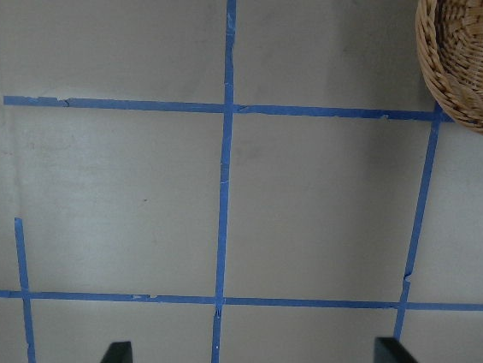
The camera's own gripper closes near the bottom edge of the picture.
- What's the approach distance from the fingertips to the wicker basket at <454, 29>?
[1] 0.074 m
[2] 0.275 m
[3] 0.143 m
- 2
